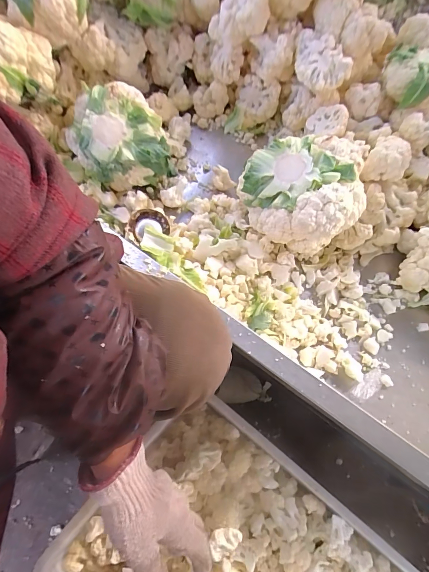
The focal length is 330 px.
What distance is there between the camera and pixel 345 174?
0.47 metres

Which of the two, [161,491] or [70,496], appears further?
[70,496]

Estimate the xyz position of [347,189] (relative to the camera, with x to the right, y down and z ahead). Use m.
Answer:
(0.190, -0.135, 0.463)

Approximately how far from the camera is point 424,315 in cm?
54.8

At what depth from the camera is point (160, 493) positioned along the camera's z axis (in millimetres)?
314

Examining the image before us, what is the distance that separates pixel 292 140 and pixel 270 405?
579 mm

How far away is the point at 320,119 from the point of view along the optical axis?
0.61 metres

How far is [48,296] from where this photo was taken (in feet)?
0.85

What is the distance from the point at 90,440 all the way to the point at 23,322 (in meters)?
0.12

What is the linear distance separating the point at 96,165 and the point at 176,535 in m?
0.53

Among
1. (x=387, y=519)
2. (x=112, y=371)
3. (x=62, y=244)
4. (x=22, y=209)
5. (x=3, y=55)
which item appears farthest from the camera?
(x=387, y=519)

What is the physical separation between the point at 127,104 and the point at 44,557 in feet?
2.20

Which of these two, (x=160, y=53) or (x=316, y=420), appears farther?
(x=316, y=420)

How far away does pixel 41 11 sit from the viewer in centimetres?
53.9

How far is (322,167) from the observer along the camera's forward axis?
47.9 centimetres

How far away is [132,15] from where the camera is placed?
2.072ft

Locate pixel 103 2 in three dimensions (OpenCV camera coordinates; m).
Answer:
(-0.195, -0.506, 0.647)

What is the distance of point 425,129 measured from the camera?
58.0 centimetres

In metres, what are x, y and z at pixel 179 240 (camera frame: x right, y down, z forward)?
(-0.054, -0.069, 0.527)

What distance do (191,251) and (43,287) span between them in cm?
29.4

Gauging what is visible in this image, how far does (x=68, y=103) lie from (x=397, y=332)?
72.8cm

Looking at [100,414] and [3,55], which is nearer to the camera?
[100,414]

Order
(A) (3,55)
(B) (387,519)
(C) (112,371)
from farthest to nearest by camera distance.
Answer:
(B) (387,519)
(A) (3,55)
(C) (112,371)
